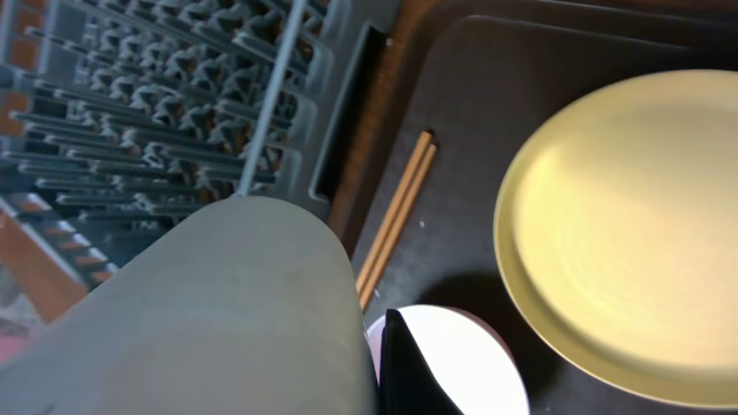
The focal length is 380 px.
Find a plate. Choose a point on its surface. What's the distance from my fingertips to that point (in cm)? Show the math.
Where the fingertips would meet: pixel (364, 343), depth ≈ 9.5 cm
Plate: pixel (616, 211), depth ≈ 23.7 cm
Forward = object depth - fingertip depth = 23.7 - 9.5 = 14.2 cm
Right of the fingertips ≈ 16.0 cm
Down from the fingertips ≈ -3.1 cm
Straight-line distance = √(forward² + right² + down²) = √(14.2² + 16.0² + (-3.1)²) = 21.6 cm
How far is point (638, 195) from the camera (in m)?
0.231
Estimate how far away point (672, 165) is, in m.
0.223
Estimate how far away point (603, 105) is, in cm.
23.3
